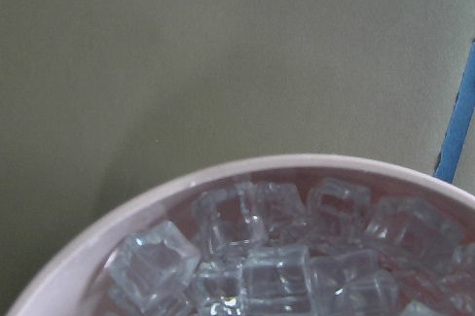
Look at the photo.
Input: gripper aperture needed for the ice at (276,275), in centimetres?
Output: Looks like 2.4cm.
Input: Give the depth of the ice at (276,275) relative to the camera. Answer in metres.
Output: The ice at (276,275) sits about 0.169m away.
